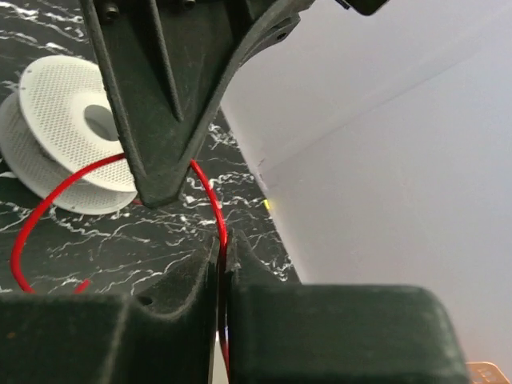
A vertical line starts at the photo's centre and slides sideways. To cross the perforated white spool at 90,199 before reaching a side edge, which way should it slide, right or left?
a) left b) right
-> a
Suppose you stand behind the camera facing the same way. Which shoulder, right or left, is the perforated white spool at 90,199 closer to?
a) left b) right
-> a
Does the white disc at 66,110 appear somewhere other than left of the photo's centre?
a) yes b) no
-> b
